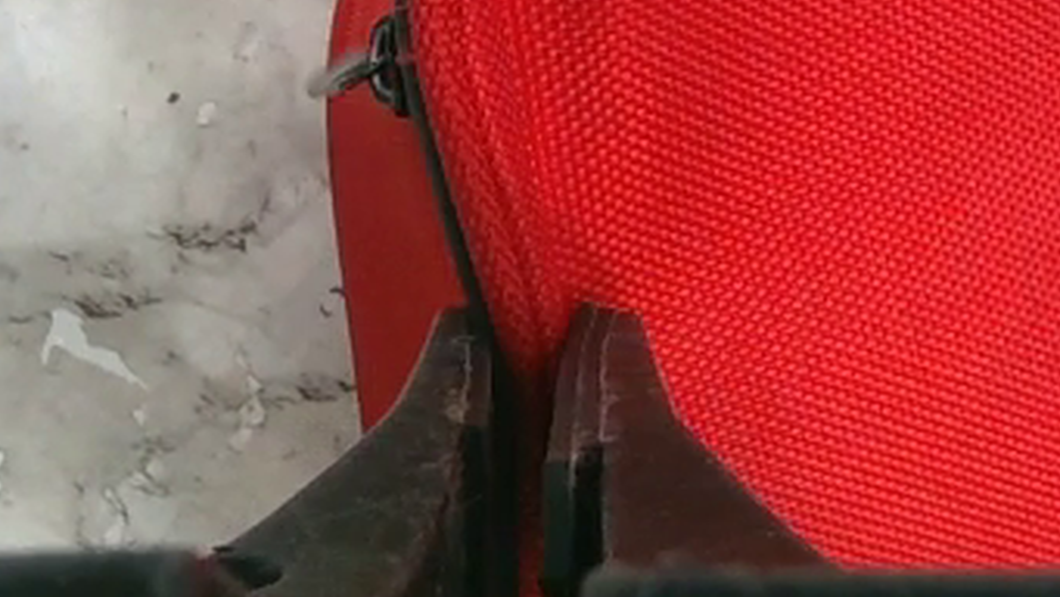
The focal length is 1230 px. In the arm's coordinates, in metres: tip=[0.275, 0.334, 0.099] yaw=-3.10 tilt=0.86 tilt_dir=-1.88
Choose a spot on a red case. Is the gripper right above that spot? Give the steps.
Red case: at (1052, 82)
Spot straight below the gripper: (386, 244)
Error right in the image ≈ 0.065 m
Error up in the image ≈ 0.030 m
Image right, in the arm's axes = (cos(yaw), sin(yaw)) = (cos(-3.10), sin(-3.10)) = (-0.999, -0.042)
Image up, in the arm's axes = (-sin(yaw), cos(yaw)) = (0.042, -0.999)
Move = error right × image right + error up × image up = 0.065 × (-0.999, -0.042) + 0.030 × (0.042, -0.999) = (-0.064, -0.033) m
New position = tip + move = (0.275, 0.334) + (-0.064, -0.033) = (0.211, 0.301) m
Length of the move = √((-0.064)² + (-0.033)²) = 0.072 m
Lined up (within 0.02 m)? 0.072 ≥ 0.02, so no
